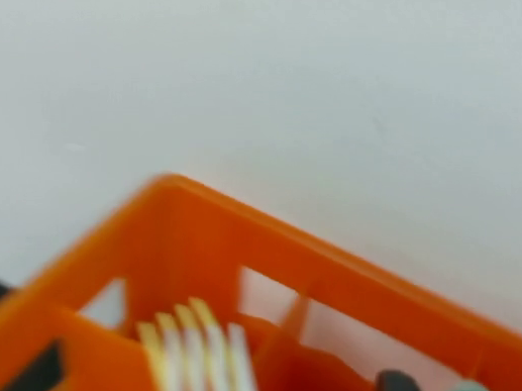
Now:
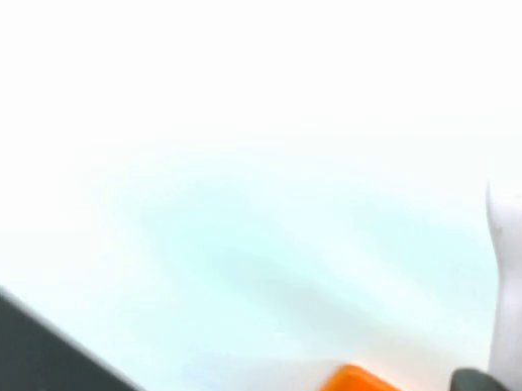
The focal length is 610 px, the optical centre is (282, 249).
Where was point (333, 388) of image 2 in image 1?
[144, 203]
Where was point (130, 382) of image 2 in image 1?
out of view
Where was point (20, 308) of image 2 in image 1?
out of view
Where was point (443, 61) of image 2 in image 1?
out of view
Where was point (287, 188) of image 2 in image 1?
out of view
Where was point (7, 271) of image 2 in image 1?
out of view
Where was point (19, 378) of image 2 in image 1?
out of view
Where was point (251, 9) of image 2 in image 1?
out of view
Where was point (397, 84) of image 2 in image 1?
out of view
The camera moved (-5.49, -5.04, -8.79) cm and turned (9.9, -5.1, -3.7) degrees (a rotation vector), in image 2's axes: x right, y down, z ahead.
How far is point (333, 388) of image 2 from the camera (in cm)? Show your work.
In image 1: (144, 203)
Lens distortion: small
Corrected for the turn = (144, 203) rotated by (-9.9, 5.1, 3.7) degrees = (200, 302)
Disparity in x = 200 − 333 = -133 px
Pixels from centre = 200 − 282 = -82 px
Depth = (focal length × move right − pixels from centre × move ahead) / disparity = (610 × (-5.49) − (-82) × (-8.79)) / (-133) = (-3348.9 − 720.78) / (-133) = -4069.68 / (-133) = 30.6 cm
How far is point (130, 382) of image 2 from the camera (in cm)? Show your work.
In image 1: out of view, so can't triangulate
Estimated depth ≈ 44.5 cm
